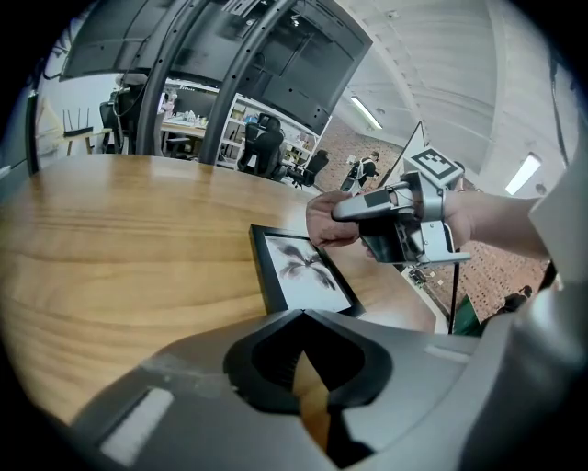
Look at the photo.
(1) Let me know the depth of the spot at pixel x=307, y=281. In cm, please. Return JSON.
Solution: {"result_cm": 15.5}
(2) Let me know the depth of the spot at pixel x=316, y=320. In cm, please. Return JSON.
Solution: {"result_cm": 8.8}
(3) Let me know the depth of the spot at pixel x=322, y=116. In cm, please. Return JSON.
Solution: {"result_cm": 49.7}
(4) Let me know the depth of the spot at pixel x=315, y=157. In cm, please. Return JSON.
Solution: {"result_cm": 257.0}
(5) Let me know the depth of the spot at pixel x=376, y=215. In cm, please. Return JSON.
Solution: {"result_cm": 15.9}
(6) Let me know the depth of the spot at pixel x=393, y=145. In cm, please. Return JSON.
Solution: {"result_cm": 273.6}
